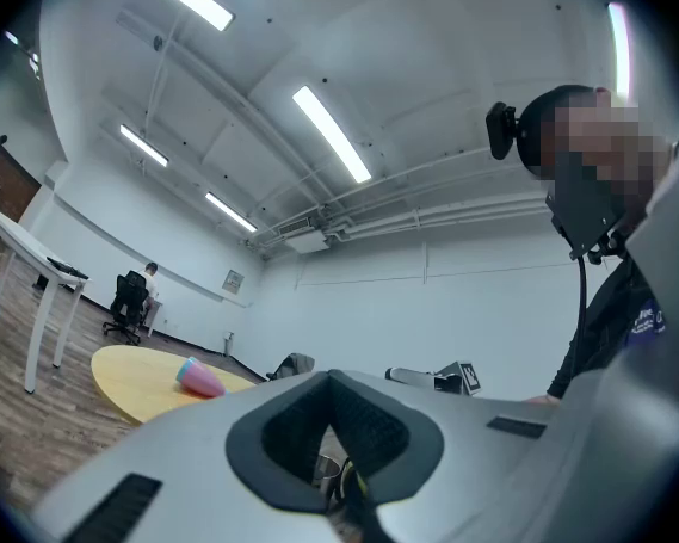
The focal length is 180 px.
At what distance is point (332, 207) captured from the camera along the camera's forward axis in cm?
401.6

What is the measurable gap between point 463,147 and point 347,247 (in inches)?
124.14

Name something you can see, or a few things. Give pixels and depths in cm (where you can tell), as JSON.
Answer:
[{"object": "bottle", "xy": [201, 380], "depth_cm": 44.4}, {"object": "table", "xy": [129, 375]}]

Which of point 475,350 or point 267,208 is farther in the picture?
point 267,208

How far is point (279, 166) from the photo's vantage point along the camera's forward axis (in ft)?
11.03

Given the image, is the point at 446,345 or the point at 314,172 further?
the point at 314,172

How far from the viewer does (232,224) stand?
5.00 metres

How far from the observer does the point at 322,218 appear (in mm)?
4080

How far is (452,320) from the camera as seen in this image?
2333 mm

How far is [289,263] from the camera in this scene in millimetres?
5568

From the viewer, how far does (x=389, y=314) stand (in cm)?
293.9

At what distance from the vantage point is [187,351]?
350.9 centimetres

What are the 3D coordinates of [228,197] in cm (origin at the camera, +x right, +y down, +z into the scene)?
(-285.9, -195.5, 402.3)

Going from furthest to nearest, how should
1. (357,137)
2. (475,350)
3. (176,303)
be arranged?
(176,303)
(357,137)
(475,350)

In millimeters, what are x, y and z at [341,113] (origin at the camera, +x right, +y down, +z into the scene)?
(70, -2535, 2370)

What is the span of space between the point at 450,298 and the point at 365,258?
190.3 centimetres

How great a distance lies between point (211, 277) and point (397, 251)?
5.22m

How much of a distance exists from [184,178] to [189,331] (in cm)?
432.9
